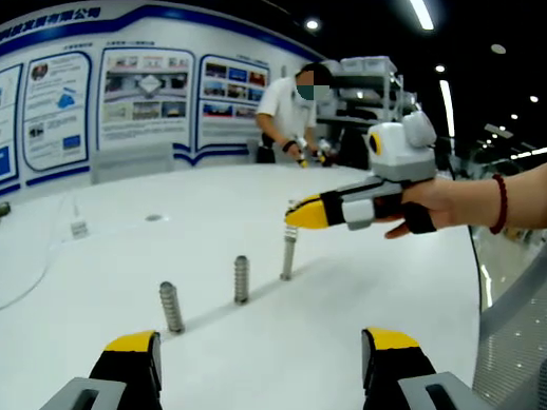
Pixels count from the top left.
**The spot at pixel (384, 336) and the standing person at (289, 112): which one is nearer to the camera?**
the spot at pixel (384, 336)

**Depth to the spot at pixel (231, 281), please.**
27 cm

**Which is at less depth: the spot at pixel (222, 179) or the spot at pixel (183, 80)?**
the spot at pixel (222, 179)

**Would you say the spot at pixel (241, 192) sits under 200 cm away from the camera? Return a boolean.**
true

